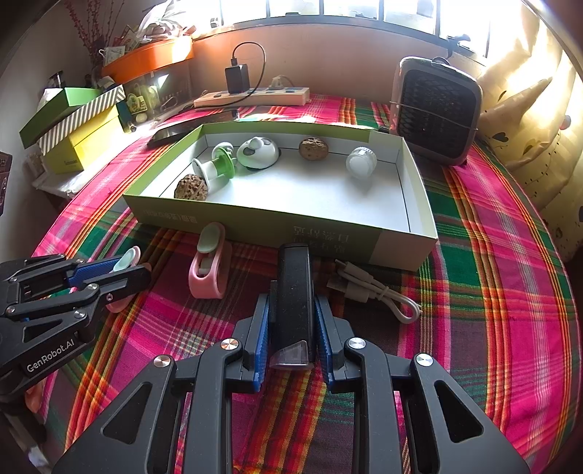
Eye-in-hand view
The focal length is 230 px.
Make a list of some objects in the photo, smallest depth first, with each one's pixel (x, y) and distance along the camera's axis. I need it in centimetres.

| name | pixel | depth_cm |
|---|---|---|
| white usb cable | [360, 285] | 12.5 |
| gray space heater | [436, 110] | 18.6 |
| green cardboard box | [309, 195] | 18.8 |
| white power strip | [293, 96] | 36.2 |
| black power adapter | [237, 76] | 36.2 |

